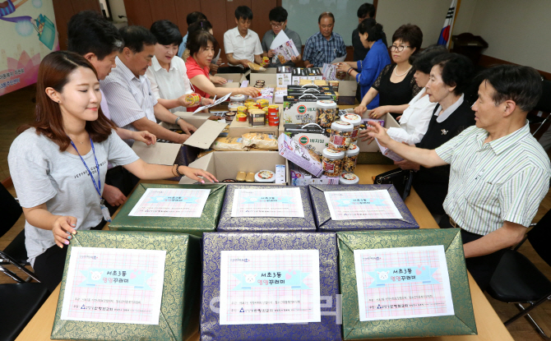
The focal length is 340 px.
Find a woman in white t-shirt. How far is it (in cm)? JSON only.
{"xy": [70, 163], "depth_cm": 119.9}
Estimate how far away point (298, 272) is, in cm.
85.7
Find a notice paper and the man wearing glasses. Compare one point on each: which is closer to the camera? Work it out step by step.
Notice paper: at (114, 285), depth ≈ 85.5 cm
Man wearing glasses: at (275, 30), depth ≈ 353.4 cm
Compare the depths: 85.5 < 353.4
Closer to the camera: notice paper
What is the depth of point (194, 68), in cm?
241.0
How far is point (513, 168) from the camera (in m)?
1.116
